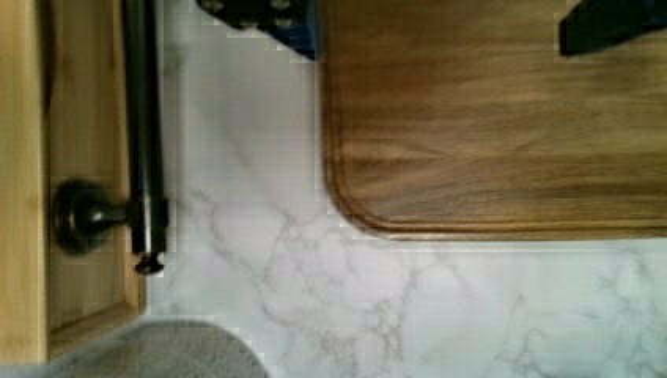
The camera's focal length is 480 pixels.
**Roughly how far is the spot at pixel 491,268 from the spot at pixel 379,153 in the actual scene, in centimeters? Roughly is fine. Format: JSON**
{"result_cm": 13}

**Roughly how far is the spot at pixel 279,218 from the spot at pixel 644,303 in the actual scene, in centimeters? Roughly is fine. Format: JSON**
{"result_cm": 29}

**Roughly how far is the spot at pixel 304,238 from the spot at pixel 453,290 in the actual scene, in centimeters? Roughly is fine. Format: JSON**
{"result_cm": 13}

